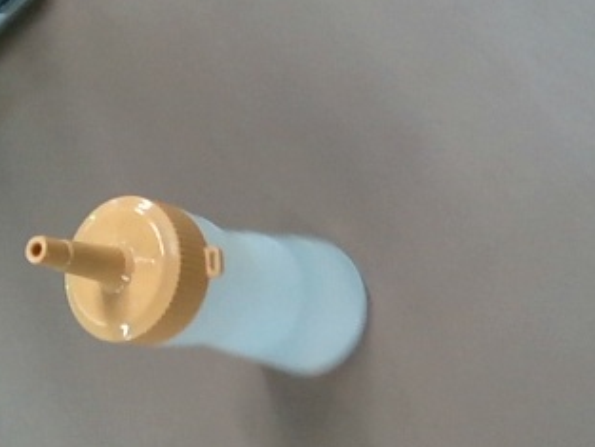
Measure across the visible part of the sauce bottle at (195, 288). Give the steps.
Physical size ≈ 4.7 cm
Endpoints: (185, 346), (207, 220)
Size in pixels = √((207 - 185)² + (346 - 220)²) = 128 px
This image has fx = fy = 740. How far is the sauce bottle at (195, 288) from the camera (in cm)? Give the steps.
Distance from the camera = focal length × physical size / size in pixels = 740 × 4.7 / 128 = 27.2 cm
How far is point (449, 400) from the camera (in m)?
0.353
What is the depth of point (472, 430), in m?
0.345
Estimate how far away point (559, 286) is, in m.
0.339
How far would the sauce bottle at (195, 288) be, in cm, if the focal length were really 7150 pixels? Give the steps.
Distance from the camera = focal length × physical size / size in pixels = 7150 × 4.7 / 128 = 262.5 cm
